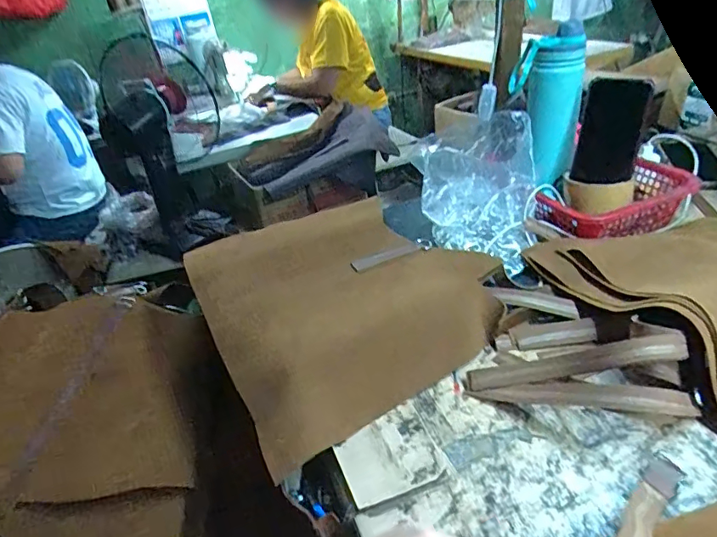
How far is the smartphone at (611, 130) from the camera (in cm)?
66.5
